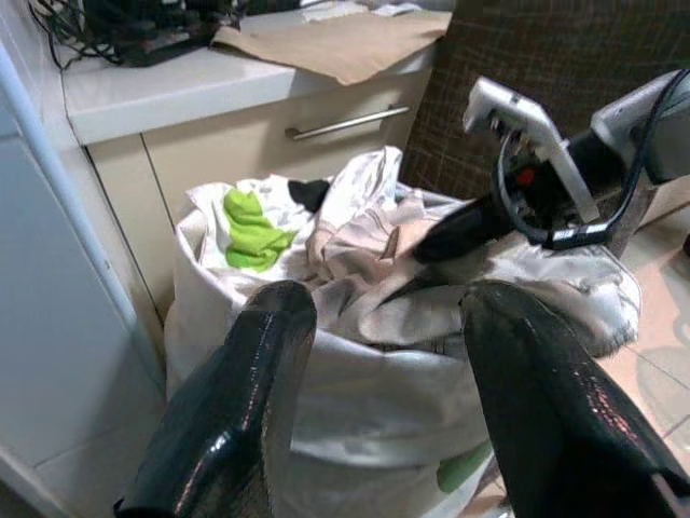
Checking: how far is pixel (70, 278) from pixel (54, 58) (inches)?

The distance is about 18.9 inches.

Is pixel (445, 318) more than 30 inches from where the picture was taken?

no

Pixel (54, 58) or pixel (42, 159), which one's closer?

Pixel (42, 159) is nearer.

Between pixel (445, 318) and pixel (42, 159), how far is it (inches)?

I'd say 11.3 inches.

